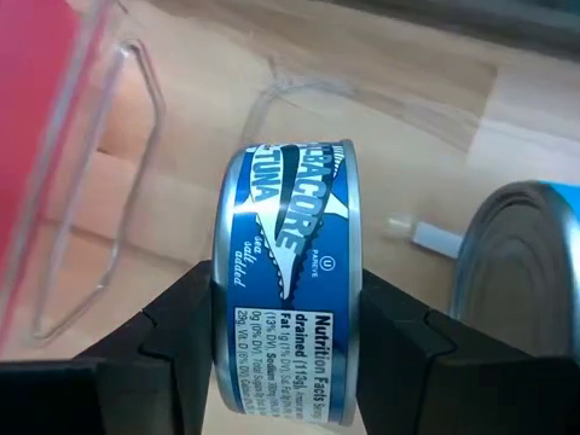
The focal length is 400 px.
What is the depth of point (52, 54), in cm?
16.1
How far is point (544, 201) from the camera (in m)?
0.10
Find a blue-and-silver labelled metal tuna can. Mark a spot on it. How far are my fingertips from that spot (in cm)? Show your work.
Where the fingertips would meet: pixel (282, 281), depth ≈ 10.9 cm
Blue-and-silver labelled metal tuna can: pixel (288, 231), depth ≈ 8.8 cm
Ahead = object depth - fingertip depth = 8.8 - 10.9 = -2.1 cm
Right of the fingertips ≈ -0.1 cm
Down from the fingertips ≈ -1.5 cm
Distance = √(ahead² + right² + down²) = √((-2.1)² + (-0.1)² + (-1.5)²) = 2.6 cm
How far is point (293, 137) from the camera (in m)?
0.18
